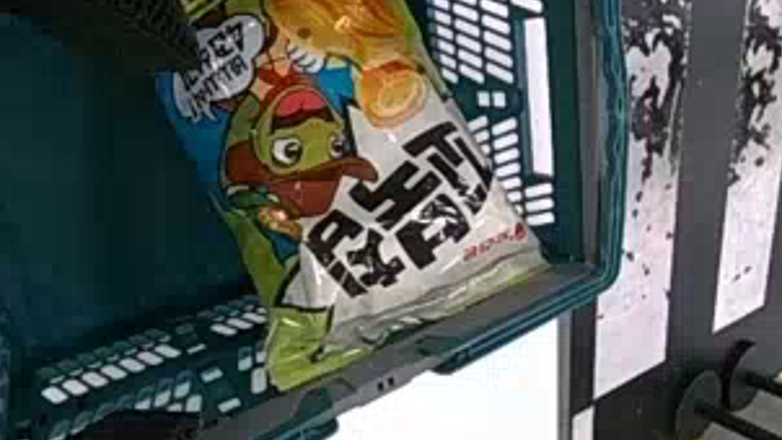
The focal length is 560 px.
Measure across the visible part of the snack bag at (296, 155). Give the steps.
Real size ≈ 13.3 cm
Edges: (212, 195), (444, 86)
Size in pixels = sqrt((444 - 212)^2 + (195 - 86)^2) = 256 px
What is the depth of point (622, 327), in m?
1.929
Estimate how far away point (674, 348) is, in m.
2.159
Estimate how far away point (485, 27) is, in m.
0.330
